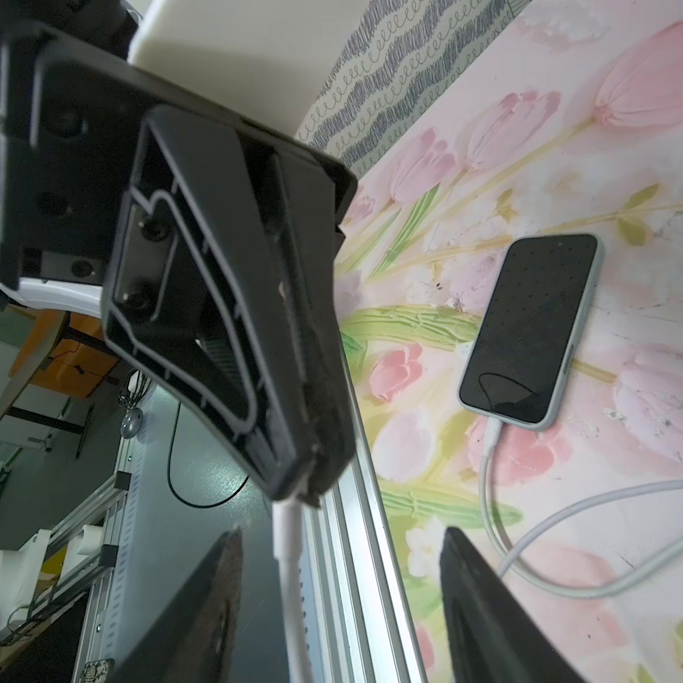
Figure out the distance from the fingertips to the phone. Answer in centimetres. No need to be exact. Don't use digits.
twenty-six centimetres
